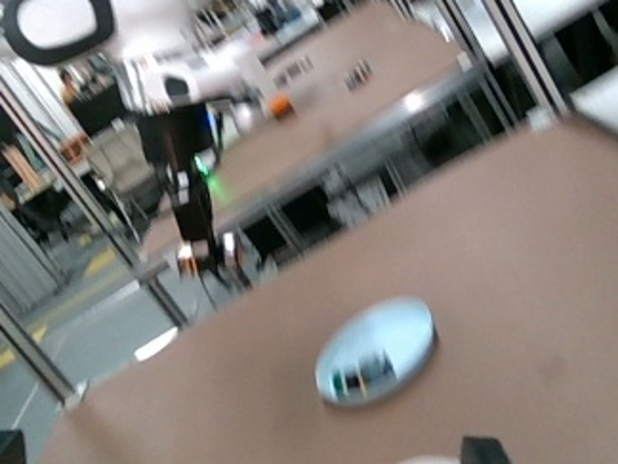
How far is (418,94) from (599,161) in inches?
36.75

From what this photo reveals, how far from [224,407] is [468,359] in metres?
0.430

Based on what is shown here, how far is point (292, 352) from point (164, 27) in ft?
1.996

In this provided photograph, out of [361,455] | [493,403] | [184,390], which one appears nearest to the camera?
[493,403]

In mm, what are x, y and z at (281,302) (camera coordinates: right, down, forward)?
(-51, 128, 1372)

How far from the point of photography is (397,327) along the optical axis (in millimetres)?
1043

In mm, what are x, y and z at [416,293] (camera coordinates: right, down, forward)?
(162, 91, 1123)

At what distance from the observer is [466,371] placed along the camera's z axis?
0.900 metres

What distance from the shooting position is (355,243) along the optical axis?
1.407 metres

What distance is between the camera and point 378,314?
3.605ft

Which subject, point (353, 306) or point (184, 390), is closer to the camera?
point (353, 306)

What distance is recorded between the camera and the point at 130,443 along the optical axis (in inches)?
49.13

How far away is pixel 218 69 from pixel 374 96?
4.923 feet

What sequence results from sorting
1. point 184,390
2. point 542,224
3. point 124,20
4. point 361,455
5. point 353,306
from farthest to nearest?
1. point 184,390
2. point 353,306
3. point 542,224
4. point 361,455
5. point 124,20

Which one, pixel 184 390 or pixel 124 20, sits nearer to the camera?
pixel 124 20

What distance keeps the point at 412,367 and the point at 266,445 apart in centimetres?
23.1

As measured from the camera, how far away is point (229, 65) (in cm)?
76.9

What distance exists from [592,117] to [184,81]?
817 mm

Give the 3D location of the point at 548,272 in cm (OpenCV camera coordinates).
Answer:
(31.2, 5.1, 97.3)

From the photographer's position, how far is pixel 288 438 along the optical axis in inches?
39.28

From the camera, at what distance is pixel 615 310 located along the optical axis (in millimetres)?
838

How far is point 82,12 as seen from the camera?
27.08 inches

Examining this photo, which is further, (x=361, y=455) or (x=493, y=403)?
(x=361, y=455)
